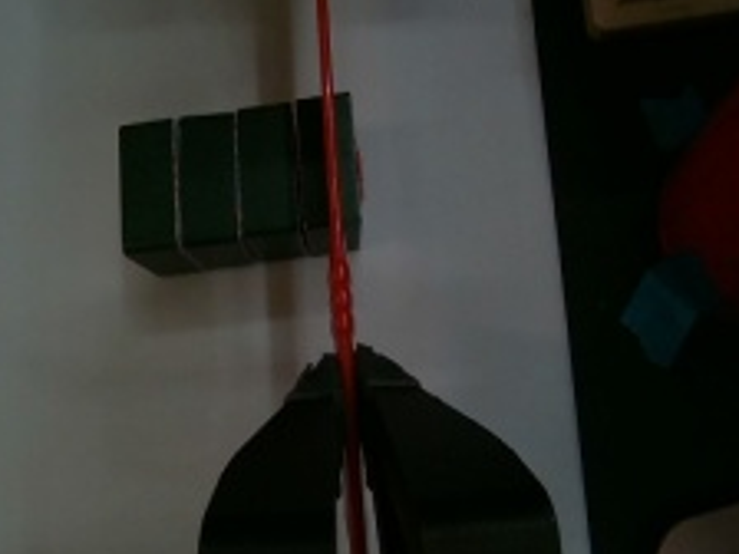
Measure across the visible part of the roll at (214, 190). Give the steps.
Physical size ≈ 2.0 cm
Opposite edges: (177, 194), (240, 188)
Apparent size = sqrt((240 - 177)^2 + (194 - 188)^2) = 63 px
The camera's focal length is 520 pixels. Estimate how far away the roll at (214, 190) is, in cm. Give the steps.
Depth = focal length * physical size / apparent size = 520 * 2.0 / 63 = 16.5 cm
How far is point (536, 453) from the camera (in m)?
0.182
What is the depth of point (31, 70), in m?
0.199
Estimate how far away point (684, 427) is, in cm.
18.0
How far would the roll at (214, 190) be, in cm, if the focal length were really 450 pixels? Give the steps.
Depth = focal length * physical size / apparent size = 450 * 2.0 / 63 = 14.3 cm
